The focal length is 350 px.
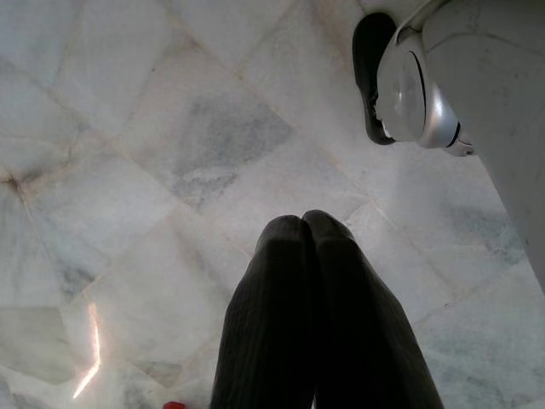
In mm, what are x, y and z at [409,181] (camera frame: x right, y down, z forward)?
(247, -37, 626)

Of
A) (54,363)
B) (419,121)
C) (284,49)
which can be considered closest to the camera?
(419,121)

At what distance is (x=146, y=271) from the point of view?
0.770 metres

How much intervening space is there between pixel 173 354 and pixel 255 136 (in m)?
0.589

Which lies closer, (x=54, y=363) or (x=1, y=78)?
(x=1, y=78)

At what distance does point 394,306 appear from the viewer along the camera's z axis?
6.8cm

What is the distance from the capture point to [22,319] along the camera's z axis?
0.889 metres

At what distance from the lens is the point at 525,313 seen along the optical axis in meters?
0.686

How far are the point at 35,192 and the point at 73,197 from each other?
3.57 inches

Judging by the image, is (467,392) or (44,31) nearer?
(44,31)

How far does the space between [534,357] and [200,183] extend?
78.6 cm

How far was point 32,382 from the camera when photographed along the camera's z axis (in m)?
0.970

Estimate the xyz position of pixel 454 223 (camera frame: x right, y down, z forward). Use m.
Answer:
(0.340, 0.042, 0.643)

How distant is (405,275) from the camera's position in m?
0.692

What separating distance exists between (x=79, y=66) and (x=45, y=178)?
0.254 meters

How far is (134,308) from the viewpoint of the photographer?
81.6 centimetres

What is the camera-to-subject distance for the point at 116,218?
73.0 cm
